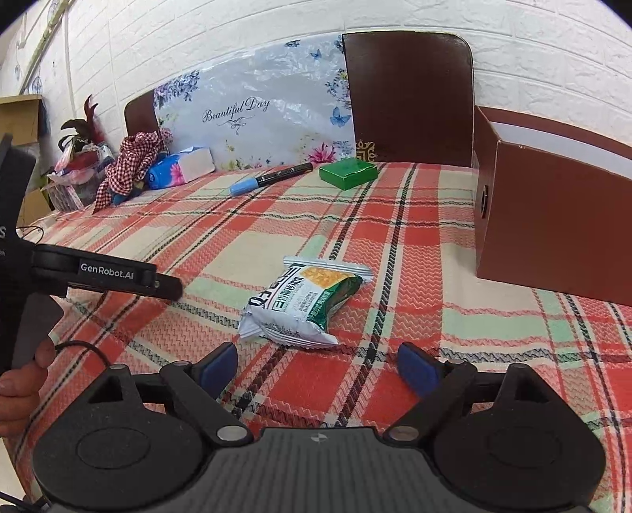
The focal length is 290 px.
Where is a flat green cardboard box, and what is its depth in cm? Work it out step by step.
Pixel: (348, 173)
Edge pixels: (324, 181), (373, 164)
Size in pixels = sqrt((373 - 324)**2 + (181 - 164)**2) = 52 px
True size ~ 7.1 cm
Depth = focal length * true size / size in pixels = 290 * 7.1 / 52 = 39.6 cm
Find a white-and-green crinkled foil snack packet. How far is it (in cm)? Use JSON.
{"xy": [302, 302], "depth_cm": 15.7}
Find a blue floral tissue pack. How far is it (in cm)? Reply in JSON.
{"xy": [180, 169], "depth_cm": 51.2}
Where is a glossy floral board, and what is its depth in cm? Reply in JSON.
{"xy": [257, 118], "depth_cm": 49.7}
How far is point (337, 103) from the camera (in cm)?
43.9
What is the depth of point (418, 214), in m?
0.289
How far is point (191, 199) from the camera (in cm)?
43.5
